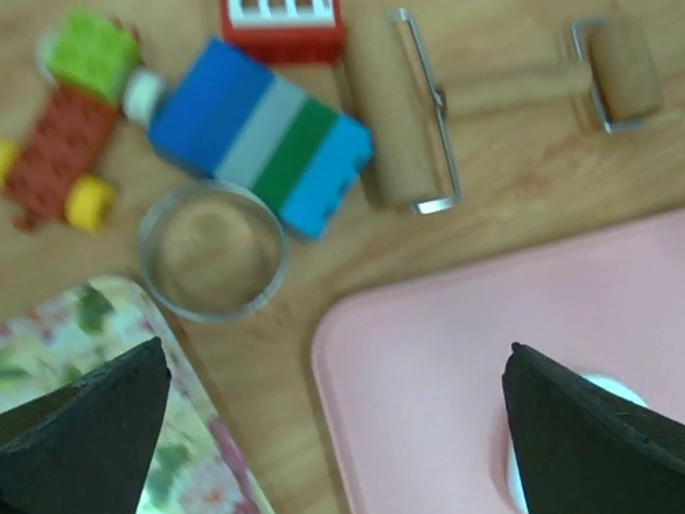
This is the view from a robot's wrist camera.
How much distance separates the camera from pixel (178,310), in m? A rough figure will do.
0.30 m
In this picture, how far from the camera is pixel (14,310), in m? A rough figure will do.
0.31 m
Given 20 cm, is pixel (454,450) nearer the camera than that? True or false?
false
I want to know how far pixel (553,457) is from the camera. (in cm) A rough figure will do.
11 cm
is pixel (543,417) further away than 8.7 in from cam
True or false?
false
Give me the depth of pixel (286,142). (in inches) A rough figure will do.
12 in
